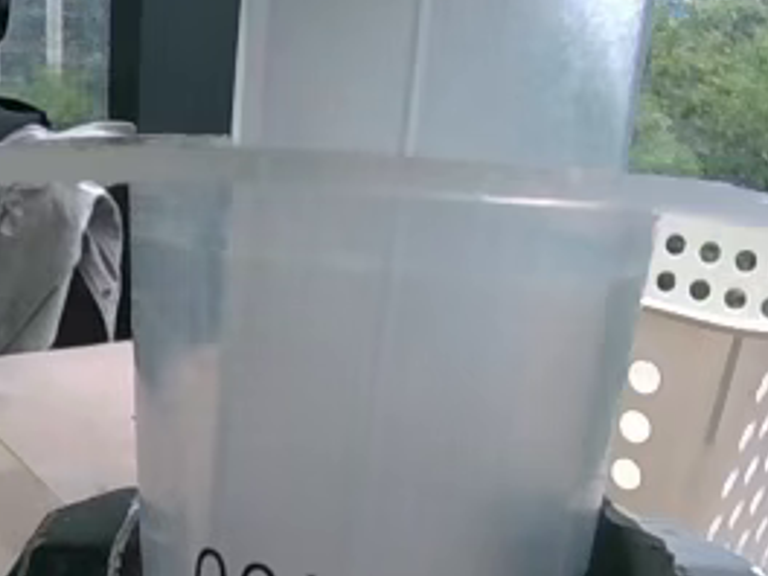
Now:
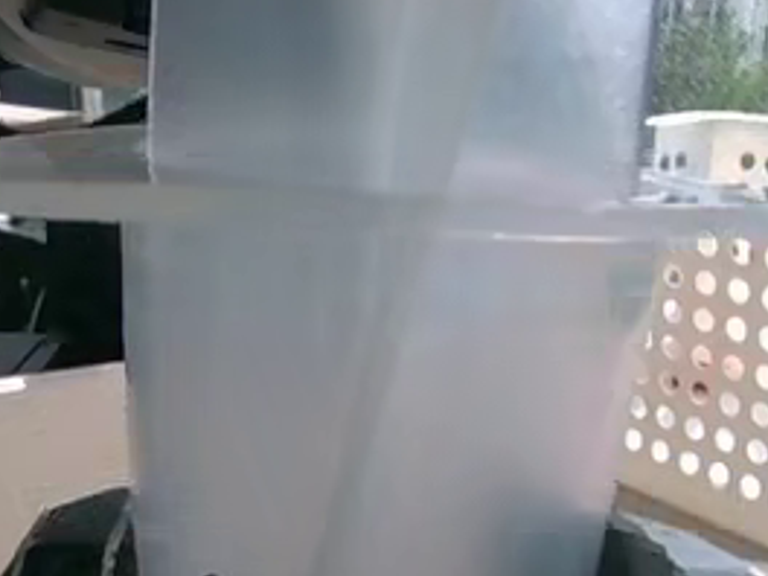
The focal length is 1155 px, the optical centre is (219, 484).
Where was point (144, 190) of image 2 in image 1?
moved
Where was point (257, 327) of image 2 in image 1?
moved
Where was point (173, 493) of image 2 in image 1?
moved
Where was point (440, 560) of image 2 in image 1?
moved
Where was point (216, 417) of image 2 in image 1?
moved
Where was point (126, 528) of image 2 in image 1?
on the gripper
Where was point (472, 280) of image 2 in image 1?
moved
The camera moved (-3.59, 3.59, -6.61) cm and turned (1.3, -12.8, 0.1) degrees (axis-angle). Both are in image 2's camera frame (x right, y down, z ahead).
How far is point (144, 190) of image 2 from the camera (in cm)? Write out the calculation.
Match in image 1: it moved, so can't triangulate
Depth by eye ≈ 7.4 cm
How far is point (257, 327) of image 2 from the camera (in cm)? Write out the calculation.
Match in image 1: it moved, so can't triangulate
Depth by eye ≈ 7.5 cm
